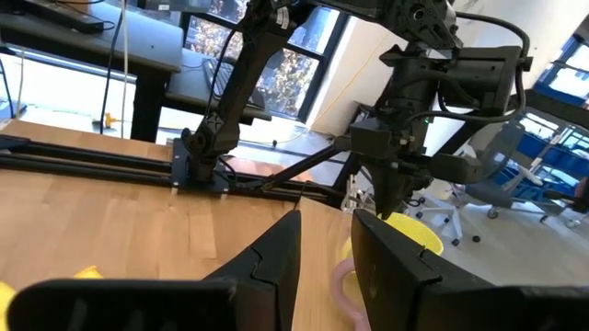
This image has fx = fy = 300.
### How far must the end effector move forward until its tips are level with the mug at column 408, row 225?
about 0.257 m

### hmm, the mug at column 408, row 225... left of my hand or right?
right

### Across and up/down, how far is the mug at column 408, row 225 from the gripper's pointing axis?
right 0.139 m / down 0.156 m

